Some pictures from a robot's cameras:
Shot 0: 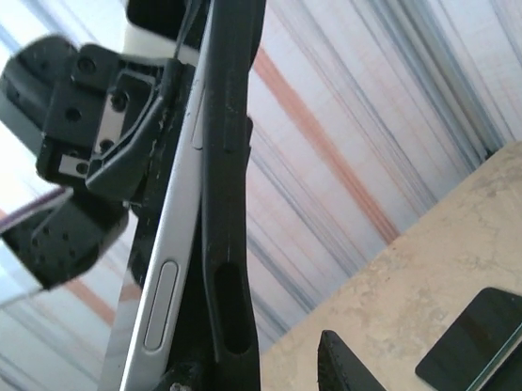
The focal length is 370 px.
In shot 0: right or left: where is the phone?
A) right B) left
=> A
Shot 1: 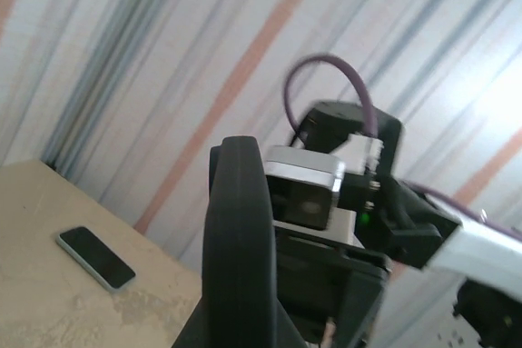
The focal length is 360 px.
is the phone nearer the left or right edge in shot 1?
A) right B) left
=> B
